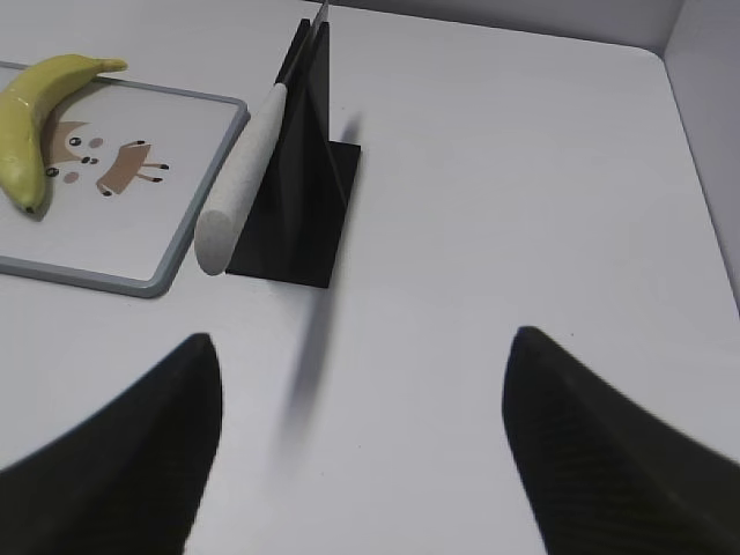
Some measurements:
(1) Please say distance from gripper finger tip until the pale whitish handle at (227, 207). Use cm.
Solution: approx. 16.3 cm
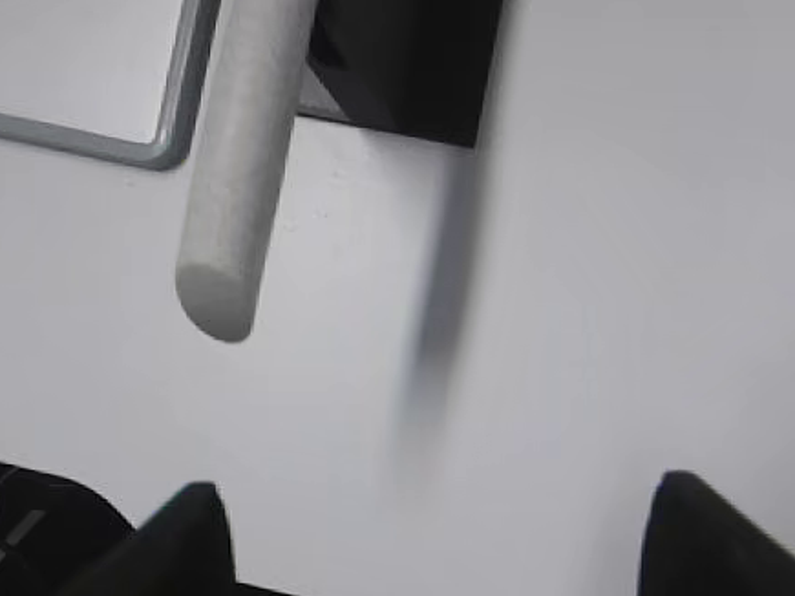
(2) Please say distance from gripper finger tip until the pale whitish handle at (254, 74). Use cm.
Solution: approx. 13.3 cm
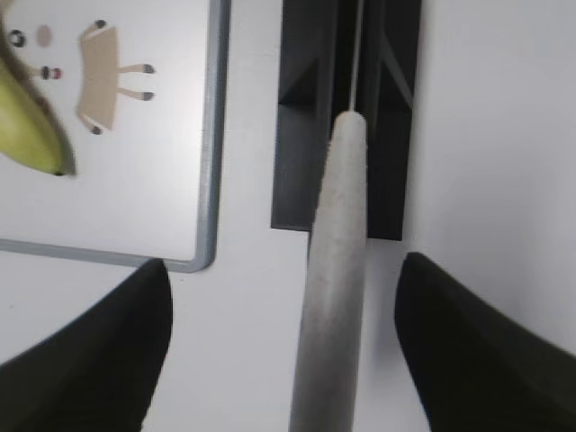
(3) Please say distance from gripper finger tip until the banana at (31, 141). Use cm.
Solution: approx. 20.1 cm
